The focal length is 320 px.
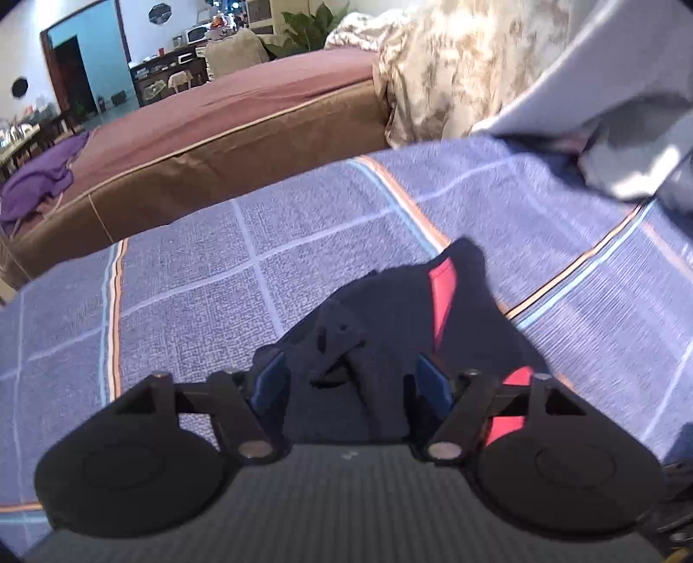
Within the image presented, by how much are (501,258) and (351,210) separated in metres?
0.15

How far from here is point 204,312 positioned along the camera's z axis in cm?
23.8

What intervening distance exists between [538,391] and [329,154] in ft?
2.70

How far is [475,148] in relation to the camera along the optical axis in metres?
0.36

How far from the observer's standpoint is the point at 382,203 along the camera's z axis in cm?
30.6

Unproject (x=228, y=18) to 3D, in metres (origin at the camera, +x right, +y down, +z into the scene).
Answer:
(-1.270, -2.726, 2.354)

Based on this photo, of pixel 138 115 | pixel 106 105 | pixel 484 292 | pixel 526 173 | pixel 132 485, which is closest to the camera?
pixel 132 485

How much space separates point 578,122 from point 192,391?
0.46 meters

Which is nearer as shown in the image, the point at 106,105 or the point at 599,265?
the point at 599,265

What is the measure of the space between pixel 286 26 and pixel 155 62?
2.55 m

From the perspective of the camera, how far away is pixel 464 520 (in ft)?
0.14

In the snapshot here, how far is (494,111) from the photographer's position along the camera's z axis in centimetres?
61.0

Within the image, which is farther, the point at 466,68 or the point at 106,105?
the point at 106,105

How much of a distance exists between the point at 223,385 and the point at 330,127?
0.79 metres

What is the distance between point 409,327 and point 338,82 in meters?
0.76

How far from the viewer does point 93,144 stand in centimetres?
61.7

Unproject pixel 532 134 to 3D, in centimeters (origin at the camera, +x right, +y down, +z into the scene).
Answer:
(24.9, -19.8, 35.6)

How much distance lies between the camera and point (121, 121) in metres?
0.73

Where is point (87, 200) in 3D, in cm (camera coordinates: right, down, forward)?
(-53.2, -16.0, 47.7)

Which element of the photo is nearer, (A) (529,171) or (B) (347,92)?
(A) (529,171)

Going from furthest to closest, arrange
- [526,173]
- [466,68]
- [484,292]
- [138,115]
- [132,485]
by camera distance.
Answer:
[138,115], [466,68], [526,173], [484,292], [132,485]

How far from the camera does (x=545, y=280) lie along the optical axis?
0.806ft

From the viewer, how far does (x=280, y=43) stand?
156.3 centimetres
